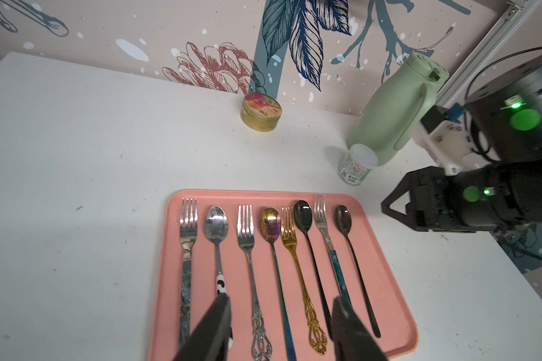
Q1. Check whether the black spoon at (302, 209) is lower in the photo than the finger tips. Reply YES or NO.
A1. NO

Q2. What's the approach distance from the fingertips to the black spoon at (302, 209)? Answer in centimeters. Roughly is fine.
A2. 29 centimeters

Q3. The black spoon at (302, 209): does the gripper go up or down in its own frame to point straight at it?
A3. down

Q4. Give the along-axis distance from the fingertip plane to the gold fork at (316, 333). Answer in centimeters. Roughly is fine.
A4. 13 centimeters

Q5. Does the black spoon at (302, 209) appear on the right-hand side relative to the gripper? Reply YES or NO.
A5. YES

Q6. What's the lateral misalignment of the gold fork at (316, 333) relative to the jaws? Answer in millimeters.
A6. right by 46 millimeters

